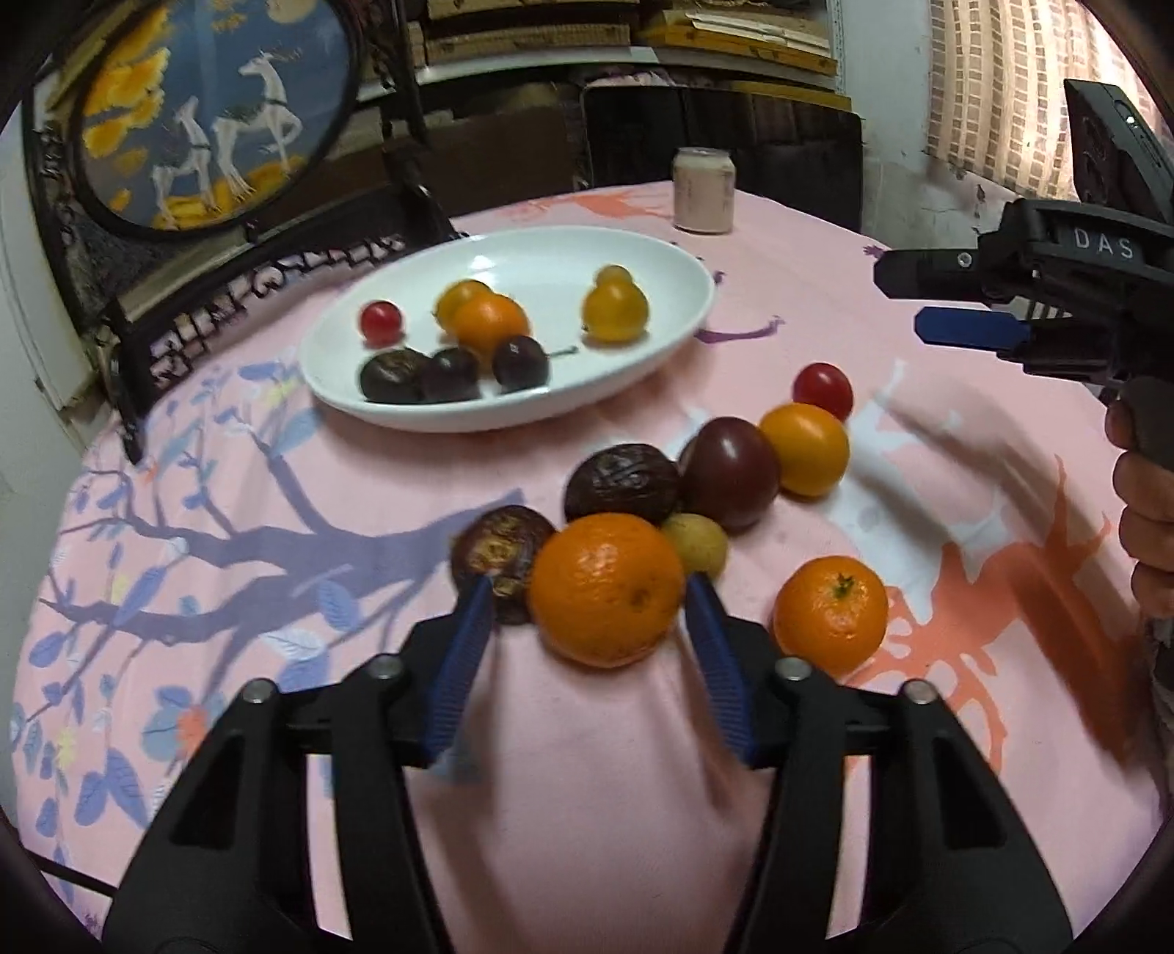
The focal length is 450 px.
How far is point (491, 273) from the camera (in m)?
0.34
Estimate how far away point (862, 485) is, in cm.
17.2
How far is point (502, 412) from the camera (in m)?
0.17
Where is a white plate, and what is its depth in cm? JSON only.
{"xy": [544, 269], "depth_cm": 33.5}
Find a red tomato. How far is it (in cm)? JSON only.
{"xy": [821, 385], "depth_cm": 18.4}
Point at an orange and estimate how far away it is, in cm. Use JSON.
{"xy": [609, 577], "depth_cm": 11.2}
